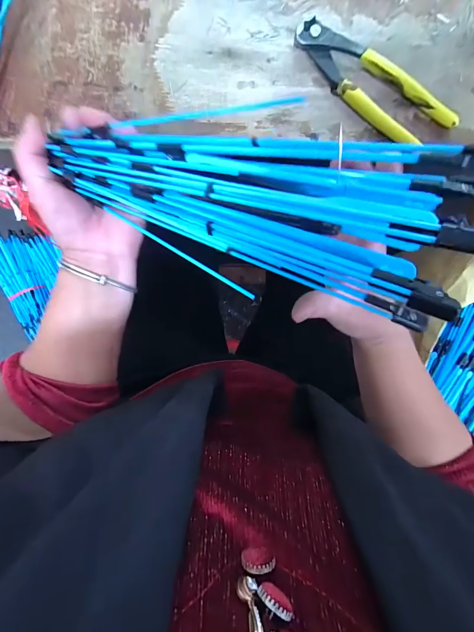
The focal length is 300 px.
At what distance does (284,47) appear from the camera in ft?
0.946

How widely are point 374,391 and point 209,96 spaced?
0.313m

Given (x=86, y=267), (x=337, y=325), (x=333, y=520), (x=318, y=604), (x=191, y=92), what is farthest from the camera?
(x=191, y=92)

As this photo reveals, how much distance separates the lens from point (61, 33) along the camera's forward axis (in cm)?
27.9

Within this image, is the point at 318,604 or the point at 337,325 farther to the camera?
the point at 337,325

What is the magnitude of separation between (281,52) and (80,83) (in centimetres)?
18.9

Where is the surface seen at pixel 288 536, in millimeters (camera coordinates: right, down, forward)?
(24, 102, 141)

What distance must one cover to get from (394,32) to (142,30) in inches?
9.44

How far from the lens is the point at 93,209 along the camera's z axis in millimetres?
229

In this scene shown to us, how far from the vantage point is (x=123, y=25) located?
283 millimetres

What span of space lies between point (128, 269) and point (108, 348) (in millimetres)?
67

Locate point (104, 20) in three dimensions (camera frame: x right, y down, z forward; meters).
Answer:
(-0.123, -0.274, 0.282)

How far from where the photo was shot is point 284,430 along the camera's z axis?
0.220 meters

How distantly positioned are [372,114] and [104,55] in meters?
0.251

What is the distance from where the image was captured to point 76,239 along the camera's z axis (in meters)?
0.224

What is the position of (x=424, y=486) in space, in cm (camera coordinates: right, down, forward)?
(10.4, 9.4, 16.8)

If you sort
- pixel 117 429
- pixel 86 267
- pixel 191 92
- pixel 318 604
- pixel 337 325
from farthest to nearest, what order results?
pixel 191 92 → pixel 337 325 → pixel 86 267 → pixel 117 429 → pixel 318 604

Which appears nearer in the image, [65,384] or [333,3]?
[65,384]

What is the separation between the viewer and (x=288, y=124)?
0.932 feet

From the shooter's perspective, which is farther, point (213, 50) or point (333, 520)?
point (213, 50)

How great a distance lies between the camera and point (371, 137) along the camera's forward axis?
0.289 metres

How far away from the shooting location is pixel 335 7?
29.1 cm

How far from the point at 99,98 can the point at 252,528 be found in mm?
353
